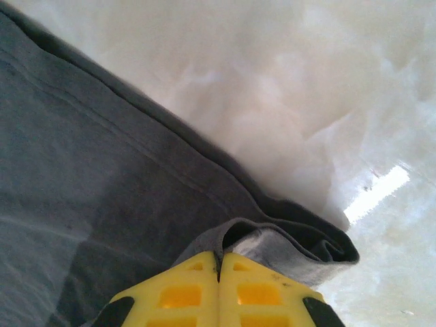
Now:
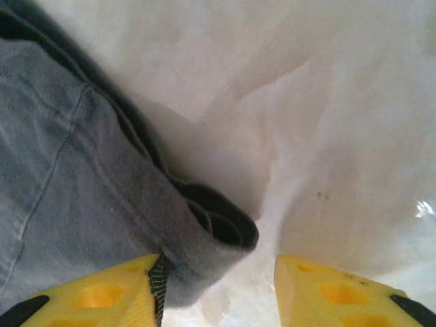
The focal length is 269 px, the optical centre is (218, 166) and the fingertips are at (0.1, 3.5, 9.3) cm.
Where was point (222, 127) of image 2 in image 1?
[295, 156]
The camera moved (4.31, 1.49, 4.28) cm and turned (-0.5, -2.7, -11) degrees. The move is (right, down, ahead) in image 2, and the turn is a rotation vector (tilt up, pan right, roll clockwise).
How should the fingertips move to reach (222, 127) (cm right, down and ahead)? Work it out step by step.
Match in image 1: (295, 156)
Lens distortion: small
Corrected for the turn = (295, 156) rotated by (0.5, 2.7, 11) degrees = (310, 170)
Parallax in x = 310 - 222 = 88 px
Pixels from centre = 310 - 218 = 92 px
Depth = (focal length · move right - pixels from centre · move ahead) / parallax = (269 · 4.31 - 92 · 4.28) / 88 = (1159.39 - 393.76) / 88 = 765.63 / 88 = 8.7 cm
Right of the camera = (x - centre x) · depth / focal length = (222 - 218) · 8.7 / 269 = 0.1 cm
Down from the camera = (y - centre y) · depth / focal length = (127 - 166) · 8.7 / 269 = -1.3 cm
Offset = (right, down, depth) - fingertips = (0.1, -1.3, 8.7) - (0.1, 3.5, 9.3) = (0.0, -4.8, -0.6) cm
Is that point where the fingertips would close? no
